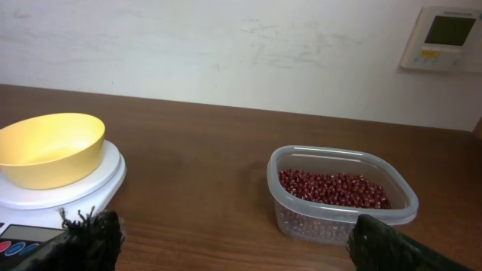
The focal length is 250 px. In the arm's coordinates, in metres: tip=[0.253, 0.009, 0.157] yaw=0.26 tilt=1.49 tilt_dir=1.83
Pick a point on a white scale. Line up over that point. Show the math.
White scale: at (90, 184)
Going straight down, the gripper lands: below the picture
Error right in the picture ≈ -0.172 m
Error up in the picture ≈ 0.160 m
Picture right, in the arm's axes = (cos(yaw), sin(yaw)) = (cos(0.26), sin(0.26)) = (0.966, 0.257)
Picture up, in the arm's axes = (-sin(yaw), cos(yaw)) = (-0.257, 0.966)
Move = error right * picture right + error up * picture up = -0.172 * (0.966, 0.257) + 0.160 * (-0.257, 0.966) = (-0.207, 0.110) m
Target = tip + move = (0.253, 0.009) + (-0.207, 0.110) = (0.046, 0.119) m
Length of the move = sqrt((-0.207)^2 + 0.110^2) = 0.234 m
Already lined up (within 0.02 m)? 0.234 >= 0.02, so no
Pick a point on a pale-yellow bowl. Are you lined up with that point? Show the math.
Pale-yellow bowl: at (49, 150)
Going straight down, the gripper lands: below the picture
Error right in the picture ≈ -0.254 m
Error up in the picture ≈ 0.212 m
Picture right, in the arm's axes = (cos(yaw), sin(yaw)) = (cos(0.26), sin(0.26)) = (0.966, 0.257)
Picture up, in the arm's axes = (-sin(yaw), cos(yaw)) = (-0.257, 0.966)
Move = error right * picture right + error up * picture up = -0.254 * (0.966, 0.257) + 0.212 * (-0.257, 0.966) = (-0.300, 0.140) m
Target = tip + move = (0.253, 0.009) + (-0.300, 0.140) = (-0.047, 0.149) m
Length of the move = sqrt((-0.300)^2 + 0.140^2) = 0.331 m
Lined up (within 0.02 m)? 0.331 >= 0.02, so no
